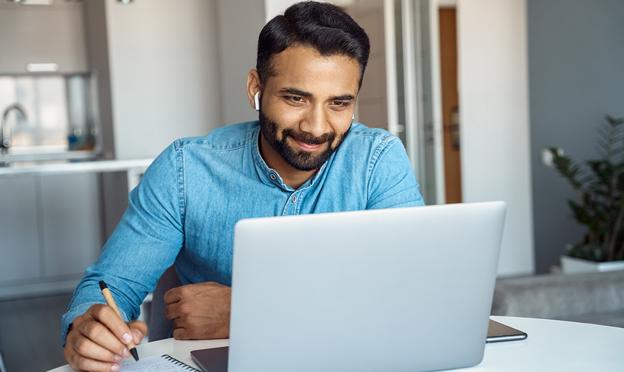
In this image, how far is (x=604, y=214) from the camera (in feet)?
12.0

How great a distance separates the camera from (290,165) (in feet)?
4.42

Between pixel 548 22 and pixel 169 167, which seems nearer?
pixel 169 167

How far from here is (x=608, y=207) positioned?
12.2 feet

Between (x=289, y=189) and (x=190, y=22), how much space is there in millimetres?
3957

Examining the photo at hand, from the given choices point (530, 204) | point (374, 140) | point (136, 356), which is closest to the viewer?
point (136, 356)

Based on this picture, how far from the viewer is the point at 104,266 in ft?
4.03

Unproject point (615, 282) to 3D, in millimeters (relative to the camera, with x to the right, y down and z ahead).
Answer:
(1117, 356, 2359)

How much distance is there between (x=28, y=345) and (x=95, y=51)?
2.56 meters

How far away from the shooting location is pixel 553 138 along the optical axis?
15.0ft

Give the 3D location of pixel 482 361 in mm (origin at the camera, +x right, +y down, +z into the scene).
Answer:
(249, 257, 937)

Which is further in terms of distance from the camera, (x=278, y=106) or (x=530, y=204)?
(x=530, y=204)

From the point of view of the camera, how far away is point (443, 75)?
15.1 feet

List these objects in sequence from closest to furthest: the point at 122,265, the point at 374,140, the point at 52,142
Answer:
the point at 122,265 < the point at 374,140 < the point at 52,142

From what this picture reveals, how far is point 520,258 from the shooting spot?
454 centimetres

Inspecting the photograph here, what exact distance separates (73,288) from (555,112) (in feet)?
12.8

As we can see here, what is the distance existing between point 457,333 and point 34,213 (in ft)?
15.6

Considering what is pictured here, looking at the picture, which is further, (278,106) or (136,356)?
(278,106)

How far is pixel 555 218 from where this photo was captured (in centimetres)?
462

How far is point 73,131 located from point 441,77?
322 centimetres

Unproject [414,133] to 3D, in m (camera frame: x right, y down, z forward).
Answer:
(0.70, -0.36, 4.39)

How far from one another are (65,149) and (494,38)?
3.70 m

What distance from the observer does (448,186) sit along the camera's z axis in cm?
474
